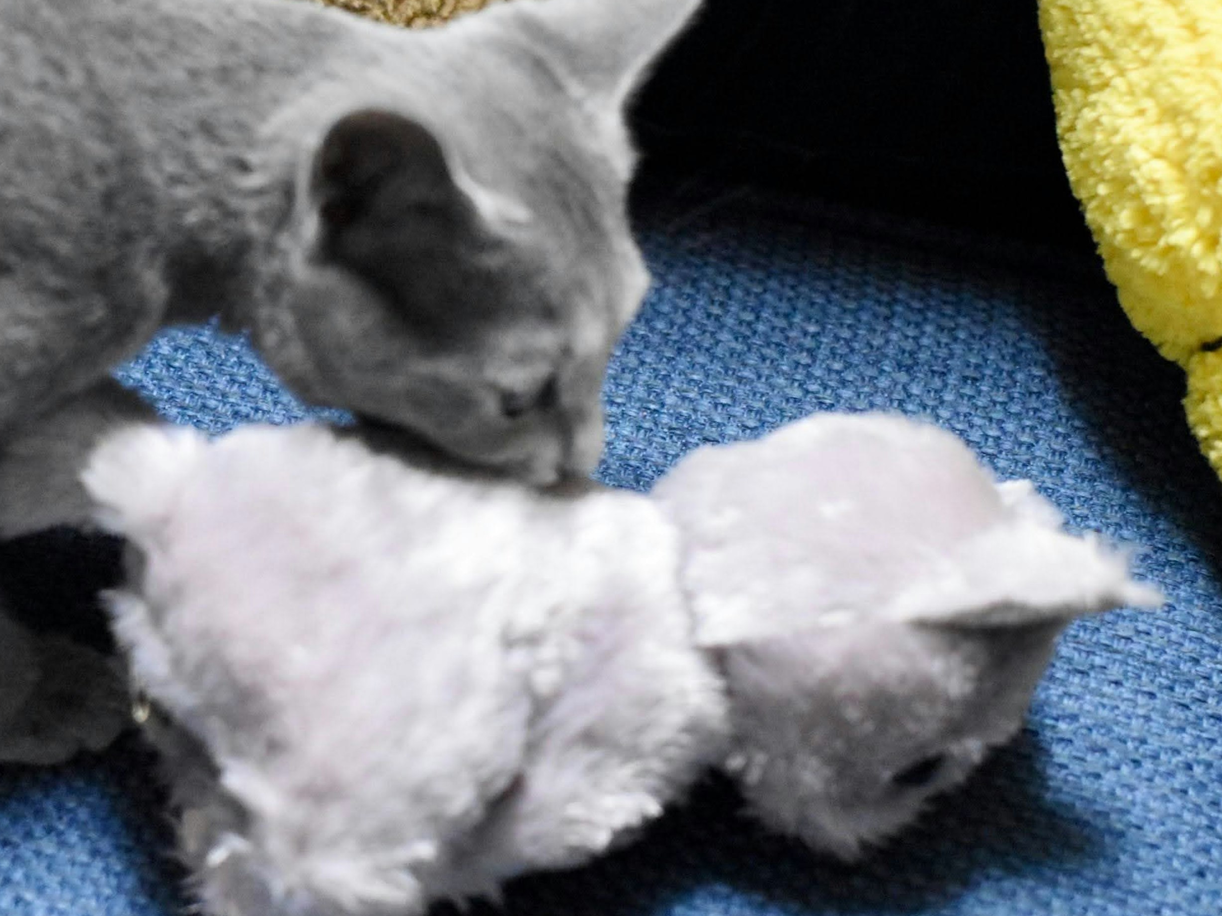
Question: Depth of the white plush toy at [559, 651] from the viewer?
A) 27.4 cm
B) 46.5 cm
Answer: B) 46.5 cm

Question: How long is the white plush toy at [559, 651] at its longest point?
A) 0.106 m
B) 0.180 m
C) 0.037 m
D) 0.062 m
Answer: B) 0.180 m

